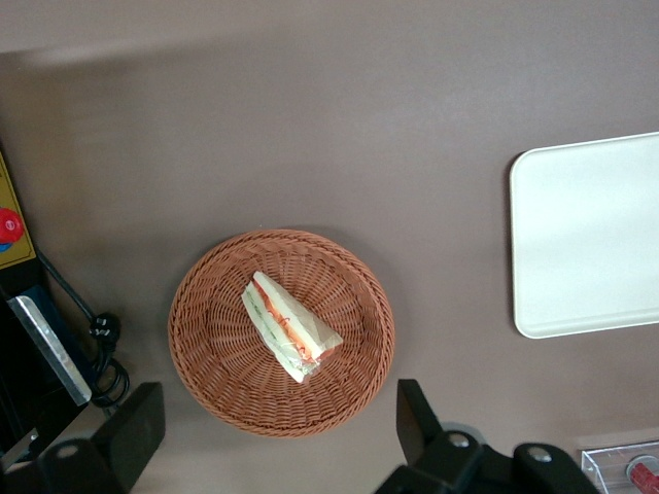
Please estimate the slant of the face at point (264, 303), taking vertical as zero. 40 deg
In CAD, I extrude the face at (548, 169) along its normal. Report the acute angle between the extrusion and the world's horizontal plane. 90 deg
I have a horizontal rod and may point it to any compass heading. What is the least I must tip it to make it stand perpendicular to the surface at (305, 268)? 86 deg
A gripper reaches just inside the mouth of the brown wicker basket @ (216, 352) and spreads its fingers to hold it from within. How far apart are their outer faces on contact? 27.8 centimeters
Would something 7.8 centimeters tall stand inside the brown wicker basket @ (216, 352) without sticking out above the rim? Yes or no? no
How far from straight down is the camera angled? 12 deg
